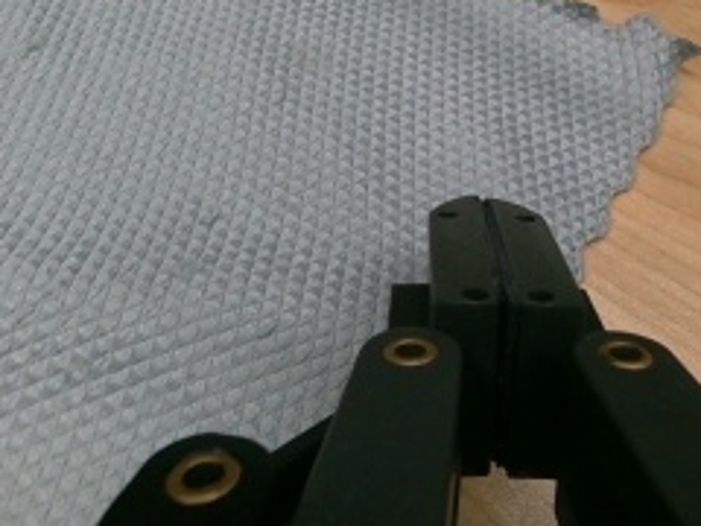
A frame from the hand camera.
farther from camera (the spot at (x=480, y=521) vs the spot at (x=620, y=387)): The spot at (x=480, y=521).
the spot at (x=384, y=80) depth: 0.134 metres.
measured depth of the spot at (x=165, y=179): 0.124 metres.
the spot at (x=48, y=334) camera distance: 0.111 metres.
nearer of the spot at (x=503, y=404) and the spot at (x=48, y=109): The spot at (x=503, y=404).
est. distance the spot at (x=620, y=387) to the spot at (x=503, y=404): 0.018 metres.
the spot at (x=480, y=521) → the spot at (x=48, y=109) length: 0.111 metres.
